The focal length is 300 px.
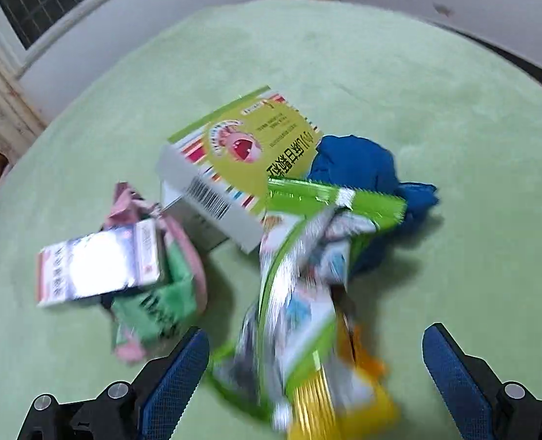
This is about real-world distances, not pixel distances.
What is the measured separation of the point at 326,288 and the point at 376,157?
0.315 feet

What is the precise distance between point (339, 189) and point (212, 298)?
0.142 metres

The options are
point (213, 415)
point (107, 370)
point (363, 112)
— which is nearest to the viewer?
point (213, 415)

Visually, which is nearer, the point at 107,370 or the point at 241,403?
the point at 241,403

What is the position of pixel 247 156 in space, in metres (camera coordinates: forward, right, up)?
(0.196, -0.016, 0.042)

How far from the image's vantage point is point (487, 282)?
0.517 feet

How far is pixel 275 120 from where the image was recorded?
23.0 cm

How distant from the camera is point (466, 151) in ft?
0.732

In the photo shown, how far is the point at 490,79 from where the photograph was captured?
272 millimetres

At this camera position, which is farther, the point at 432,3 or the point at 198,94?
the point at 432,3

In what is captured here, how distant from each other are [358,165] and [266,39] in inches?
20.14

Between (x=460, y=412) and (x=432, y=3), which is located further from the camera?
(x=432, y=3)

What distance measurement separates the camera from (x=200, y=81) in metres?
0.522

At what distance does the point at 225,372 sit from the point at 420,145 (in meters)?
0.241

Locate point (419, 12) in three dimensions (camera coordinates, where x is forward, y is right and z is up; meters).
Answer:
(1.363, 0.831, 1.316)

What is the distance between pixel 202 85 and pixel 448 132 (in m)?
0.426

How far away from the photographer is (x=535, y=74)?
35.55 inches

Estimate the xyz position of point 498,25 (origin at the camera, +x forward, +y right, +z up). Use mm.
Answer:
(958, 1081, 1059)

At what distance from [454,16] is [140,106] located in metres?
1.660

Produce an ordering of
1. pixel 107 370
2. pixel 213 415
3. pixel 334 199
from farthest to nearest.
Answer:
1. pixel 107 370
2. pixel 213 415
3. pixel 334 199

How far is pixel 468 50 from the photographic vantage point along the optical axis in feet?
1.060

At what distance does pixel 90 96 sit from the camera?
3.244 feet

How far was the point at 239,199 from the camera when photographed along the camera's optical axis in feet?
0.569
